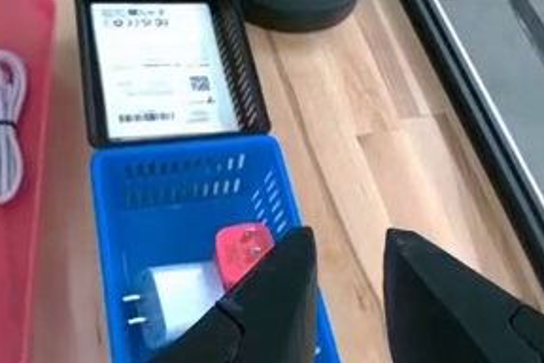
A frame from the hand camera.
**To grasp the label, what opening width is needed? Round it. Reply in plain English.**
Side to side, the width of the label is about 8 centimetres.

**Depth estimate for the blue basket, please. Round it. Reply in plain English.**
Along the camera's viewing axis, the blue basket is 40 centimetres out.

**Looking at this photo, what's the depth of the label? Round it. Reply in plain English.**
The depth of the label is 43 centimetres.

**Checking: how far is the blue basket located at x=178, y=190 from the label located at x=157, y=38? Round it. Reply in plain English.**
A string stretched from the blue basket located at x=178, y=190 to the label located at x=157, y=38 would measure 11 centimetres.

